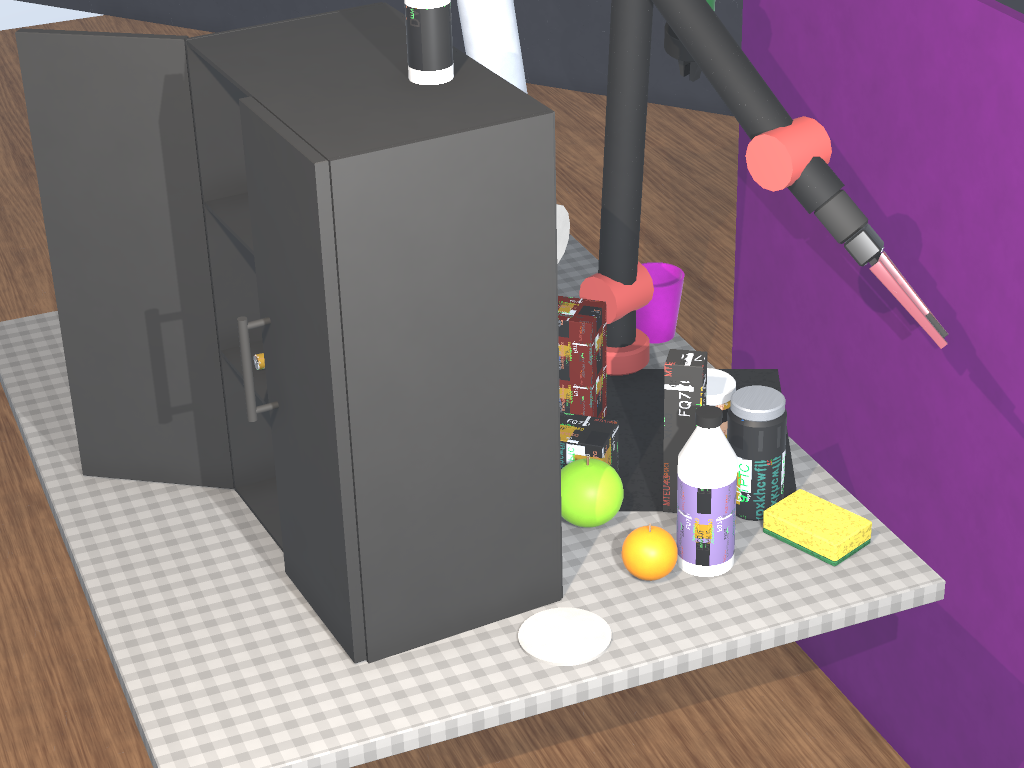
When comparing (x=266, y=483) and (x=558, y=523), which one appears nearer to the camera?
(x=558, y=523)

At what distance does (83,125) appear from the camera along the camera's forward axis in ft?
7.392

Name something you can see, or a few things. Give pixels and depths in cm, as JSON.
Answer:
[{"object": "jar", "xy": [758, 448], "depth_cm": 231.0}, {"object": "sponge", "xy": [817, 527], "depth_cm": 229.4}]

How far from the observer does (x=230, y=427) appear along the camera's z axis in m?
2.412

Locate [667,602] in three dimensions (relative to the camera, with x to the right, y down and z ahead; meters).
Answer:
(0.175, 0.245, 2.226)

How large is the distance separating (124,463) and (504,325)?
66.6 centimetres

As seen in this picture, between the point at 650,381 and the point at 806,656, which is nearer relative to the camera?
the point at 650,381

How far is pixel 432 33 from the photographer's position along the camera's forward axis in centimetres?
200.5

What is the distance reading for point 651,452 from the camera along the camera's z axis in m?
2.510

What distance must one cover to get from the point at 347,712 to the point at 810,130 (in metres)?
0.852

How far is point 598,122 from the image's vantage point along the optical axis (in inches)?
221.36

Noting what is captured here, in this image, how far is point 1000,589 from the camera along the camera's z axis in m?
2.796

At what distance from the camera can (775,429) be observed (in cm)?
230.3

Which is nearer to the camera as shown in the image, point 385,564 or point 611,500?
point 385,564

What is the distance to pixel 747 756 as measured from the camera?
3189 mm

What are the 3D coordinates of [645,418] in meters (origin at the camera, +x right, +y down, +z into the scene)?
(0.174, 0.045, 2.586)

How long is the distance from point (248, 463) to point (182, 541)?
0.141 metres

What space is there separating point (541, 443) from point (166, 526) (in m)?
0.533
